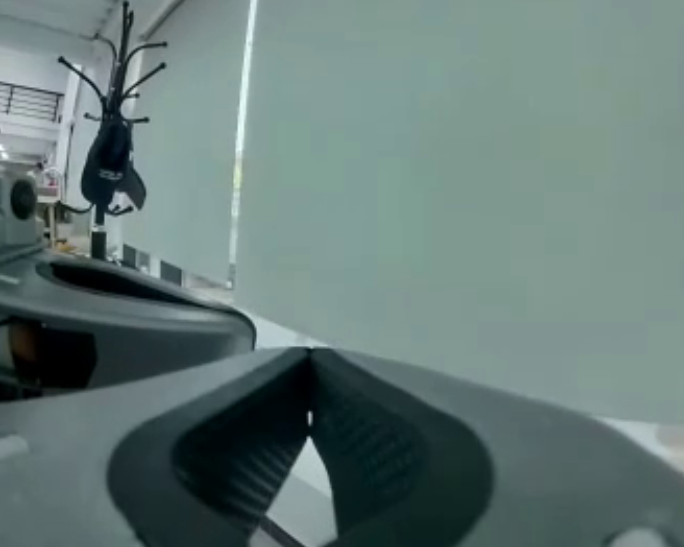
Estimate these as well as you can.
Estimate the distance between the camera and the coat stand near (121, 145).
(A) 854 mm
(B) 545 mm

A

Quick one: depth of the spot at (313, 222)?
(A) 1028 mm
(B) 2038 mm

A

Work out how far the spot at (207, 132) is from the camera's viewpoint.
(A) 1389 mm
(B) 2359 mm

A

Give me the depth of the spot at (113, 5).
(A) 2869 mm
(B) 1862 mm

B

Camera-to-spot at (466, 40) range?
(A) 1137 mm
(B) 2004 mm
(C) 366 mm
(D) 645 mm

D

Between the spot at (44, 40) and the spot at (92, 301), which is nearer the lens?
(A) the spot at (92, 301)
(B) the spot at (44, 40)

A

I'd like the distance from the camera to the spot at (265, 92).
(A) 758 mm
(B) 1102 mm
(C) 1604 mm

B

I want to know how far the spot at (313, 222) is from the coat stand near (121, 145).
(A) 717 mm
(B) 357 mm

A

